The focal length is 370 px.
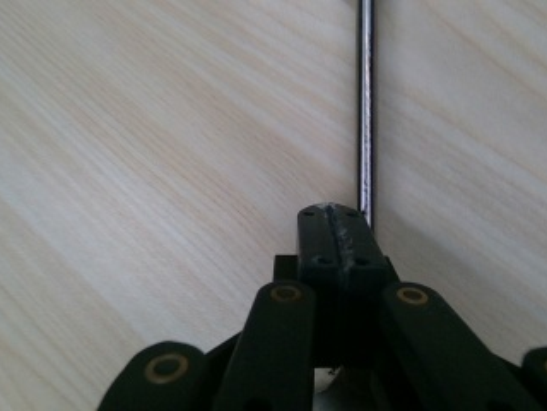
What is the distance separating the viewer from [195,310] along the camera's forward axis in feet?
0.410

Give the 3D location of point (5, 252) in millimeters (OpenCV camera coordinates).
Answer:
(-97, 17, 139)

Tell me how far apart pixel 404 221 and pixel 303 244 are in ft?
0.165

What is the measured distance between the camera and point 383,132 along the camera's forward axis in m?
0.121

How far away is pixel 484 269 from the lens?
0.365ft

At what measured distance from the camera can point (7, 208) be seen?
141 millimetres

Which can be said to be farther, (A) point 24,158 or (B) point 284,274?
(A) point 24,158

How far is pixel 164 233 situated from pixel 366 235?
7.5 centimetres

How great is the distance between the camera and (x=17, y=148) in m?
0.142

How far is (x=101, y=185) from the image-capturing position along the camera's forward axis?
0.135 metres

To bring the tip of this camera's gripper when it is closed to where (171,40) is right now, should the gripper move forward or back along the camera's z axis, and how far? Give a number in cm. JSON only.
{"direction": "forward", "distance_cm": 2.4}

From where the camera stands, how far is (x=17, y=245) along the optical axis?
138mm

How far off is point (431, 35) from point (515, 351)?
0.103m

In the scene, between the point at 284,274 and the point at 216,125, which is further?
the point at 216,125

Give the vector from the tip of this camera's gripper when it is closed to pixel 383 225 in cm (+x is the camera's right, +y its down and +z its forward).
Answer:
(2.2, 0.0, 0.6)

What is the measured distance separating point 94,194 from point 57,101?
0.039m

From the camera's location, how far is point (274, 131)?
0.127 m

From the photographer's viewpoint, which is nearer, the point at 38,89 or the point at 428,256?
the point at 428,256

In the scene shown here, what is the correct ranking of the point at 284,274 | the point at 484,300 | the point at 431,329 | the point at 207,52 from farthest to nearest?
the point at 207,52 → the point at 484,300 → the point at 284,274 → the point at 431,329

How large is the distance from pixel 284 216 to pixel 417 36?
7.5cm

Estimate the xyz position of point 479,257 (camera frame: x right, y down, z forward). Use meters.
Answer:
(0.064, 0.016, 0.112)

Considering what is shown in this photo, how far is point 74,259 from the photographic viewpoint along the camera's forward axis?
5.28 inches

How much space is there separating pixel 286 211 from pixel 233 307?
3.6 cm

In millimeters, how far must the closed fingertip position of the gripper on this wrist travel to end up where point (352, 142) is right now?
31

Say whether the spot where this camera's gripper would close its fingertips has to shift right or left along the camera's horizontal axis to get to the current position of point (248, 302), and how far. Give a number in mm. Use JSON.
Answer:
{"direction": "left", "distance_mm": 22}

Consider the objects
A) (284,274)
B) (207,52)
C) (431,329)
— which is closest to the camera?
(431,329)

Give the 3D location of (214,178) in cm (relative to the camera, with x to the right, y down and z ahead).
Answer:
(-2.0, -0.9, 12.8)
